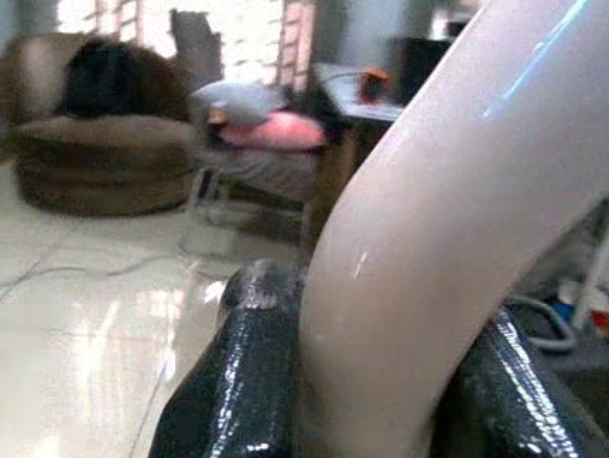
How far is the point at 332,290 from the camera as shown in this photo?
0.217ft

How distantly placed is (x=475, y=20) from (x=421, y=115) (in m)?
0.01

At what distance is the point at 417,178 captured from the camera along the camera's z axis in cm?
6.1

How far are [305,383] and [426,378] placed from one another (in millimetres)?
15

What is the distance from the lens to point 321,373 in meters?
0.07

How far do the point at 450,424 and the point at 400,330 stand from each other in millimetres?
14

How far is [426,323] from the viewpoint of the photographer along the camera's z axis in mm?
62

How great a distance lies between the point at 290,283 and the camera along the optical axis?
8.8 centimetres

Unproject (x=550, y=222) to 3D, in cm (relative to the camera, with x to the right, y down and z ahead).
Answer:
(2.6, -0.1, 6.1)

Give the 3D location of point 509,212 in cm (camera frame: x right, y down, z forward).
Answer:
(2.1, -0.2, 5.9)

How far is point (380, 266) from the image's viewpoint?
0.204 ft

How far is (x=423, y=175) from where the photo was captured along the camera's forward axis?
6.1 centimetres

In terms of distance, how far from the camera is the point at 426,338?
6.3 centimetres

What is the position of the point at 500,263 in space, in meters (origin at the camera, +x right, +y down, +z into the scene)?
(0.021, 0.004, 0.061)

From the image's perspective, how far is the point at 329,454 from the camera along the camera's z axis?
73 mm

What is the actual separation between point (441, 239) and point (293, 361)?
0.92 inches

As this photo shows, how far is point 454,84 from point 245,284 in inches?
1.72
